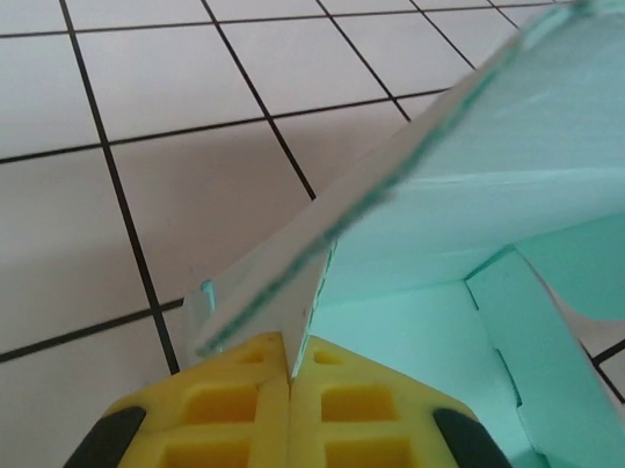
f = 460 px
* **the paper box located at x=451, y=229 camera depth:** 14.7 cm.
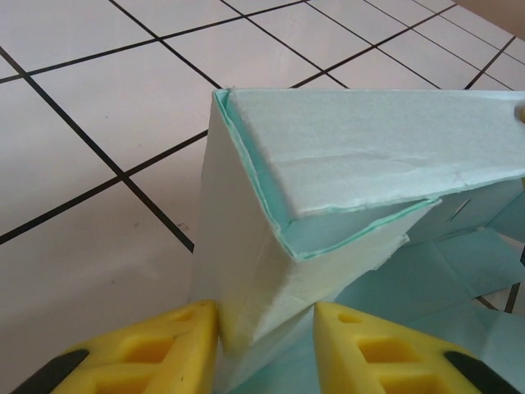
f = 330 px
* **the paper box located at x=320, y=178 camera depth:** 6.2 cm.
